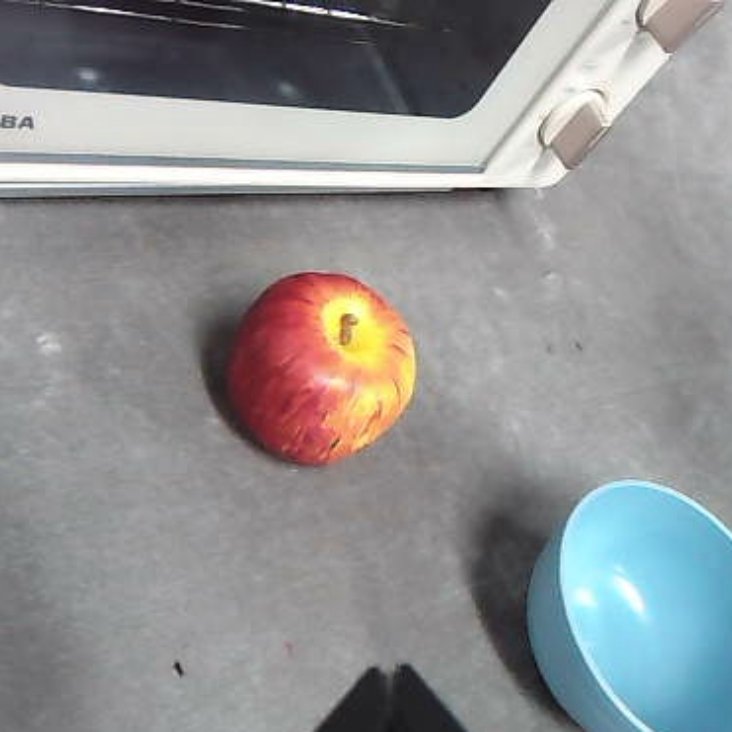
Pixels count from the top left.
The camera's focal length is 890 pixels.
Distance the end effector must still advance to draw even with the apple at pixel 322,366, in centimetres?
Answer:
roughly 22.6 cm
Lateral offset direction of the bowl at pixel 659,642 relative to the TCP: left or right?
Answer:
right
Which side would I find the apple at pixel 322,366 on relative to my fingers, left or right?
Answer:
left
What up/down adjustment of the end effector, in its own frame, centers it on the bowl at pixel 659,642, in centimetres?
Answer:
15.1 cm down
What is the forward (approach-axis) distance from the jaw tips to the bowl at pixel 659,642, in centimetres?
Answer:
roughly 26.5 cm
